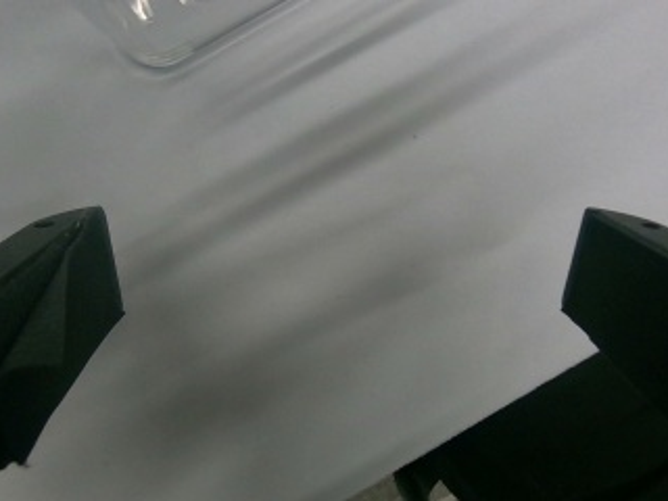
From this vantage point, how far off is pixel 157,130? roughly 185 mm
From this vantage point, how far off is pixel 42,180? roughly 178 mm
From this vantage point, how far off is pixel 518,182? roughly 216 mm
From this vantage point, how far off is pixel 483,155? roughly 212 mm
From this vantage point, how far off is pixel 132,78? roughly 182 mm
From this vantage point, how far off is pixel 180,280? roughly 190 mm
